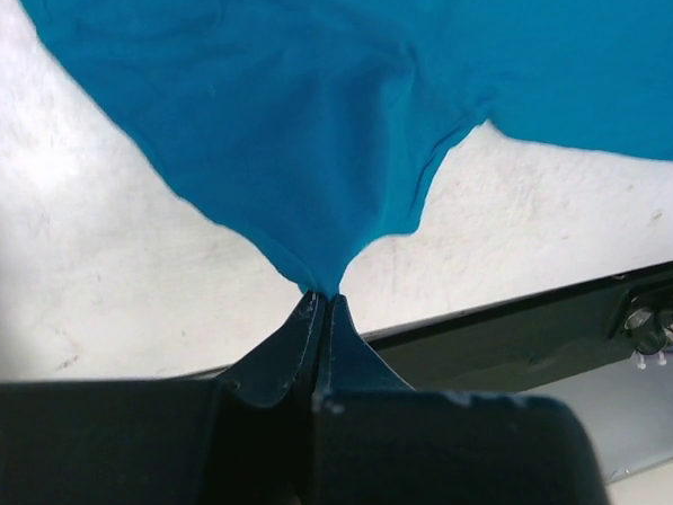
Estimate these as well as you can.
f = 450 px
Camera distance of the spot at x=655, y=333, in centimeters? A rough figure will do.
Roughly 45cm

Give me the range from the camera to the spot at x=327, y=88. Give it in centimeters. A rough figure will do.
Roughly 22cm

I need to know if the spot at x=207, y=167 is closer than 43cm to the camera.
Yes

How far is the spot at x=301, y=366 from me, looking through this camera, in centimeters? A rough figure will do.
Roughly 8cm

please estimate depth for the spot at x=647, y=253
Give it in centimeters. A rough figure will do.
Roughly 38cm

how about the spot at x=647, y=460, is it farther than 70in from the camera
No

